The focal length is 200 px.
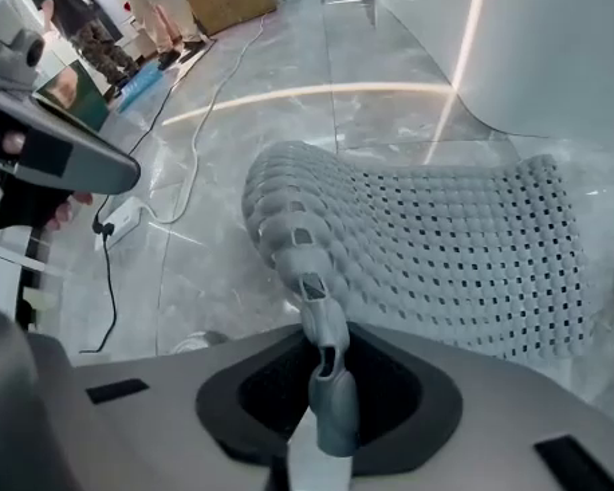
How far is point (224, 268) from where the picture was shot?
1.216 feet

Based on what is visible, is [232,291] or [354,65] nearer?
[232,291]

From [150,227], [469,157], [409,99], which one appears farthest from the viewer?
[150,227]

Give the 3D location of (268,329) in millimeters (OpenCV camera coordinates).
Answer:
(-63, 136, 318)

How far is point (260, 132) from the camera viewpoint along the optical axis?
1.488ft

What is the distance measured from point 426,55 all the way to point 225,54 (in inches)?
36.86

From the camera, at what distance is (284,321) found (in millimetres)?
316

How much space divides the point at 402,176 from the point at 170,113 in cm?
89.9

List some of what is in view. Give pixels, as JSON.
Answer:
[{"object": "mat", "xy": [306, 274]}]

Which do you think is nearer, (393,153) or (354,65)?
(393,153)

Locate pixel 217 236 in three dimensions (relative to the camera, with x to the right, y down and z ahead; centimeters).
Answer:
(-18.0, -1.6, 39.5)

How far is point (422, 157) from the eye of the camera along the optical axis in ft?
1.075

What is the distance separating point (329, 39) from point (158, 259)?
94.9 centimetres

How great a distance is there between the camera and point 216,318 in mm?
347

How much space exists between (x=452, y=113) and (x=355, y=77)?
0.936 feet

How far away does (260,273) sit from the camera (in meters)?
0.349

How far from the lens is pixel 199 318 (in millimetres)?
356

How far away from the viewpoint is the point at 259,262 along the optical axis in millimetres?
355
